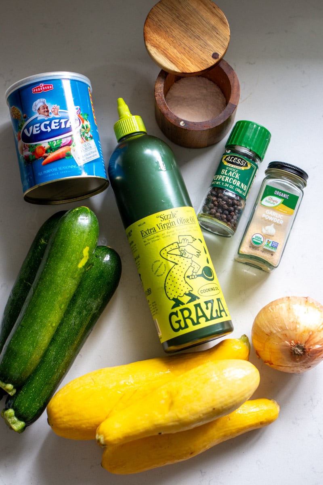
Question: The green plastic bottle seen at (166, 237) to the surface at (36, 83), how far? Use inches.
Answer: Just about 6.9in.

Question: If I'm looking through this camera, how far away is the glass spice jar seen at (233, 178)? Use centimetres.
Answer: Roughly 55.2cm.

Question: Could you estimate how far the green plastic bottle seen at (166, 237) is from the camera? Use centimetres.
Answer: Depth: 52.0cm.

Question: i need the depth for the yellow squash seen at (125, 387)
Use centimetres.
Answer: That's 51.9cm.

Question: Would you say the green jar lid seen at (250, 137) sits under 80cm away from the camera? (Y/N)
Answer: Y

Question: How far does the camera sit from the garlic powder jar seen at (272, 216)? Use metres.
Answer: 0.556m or so.

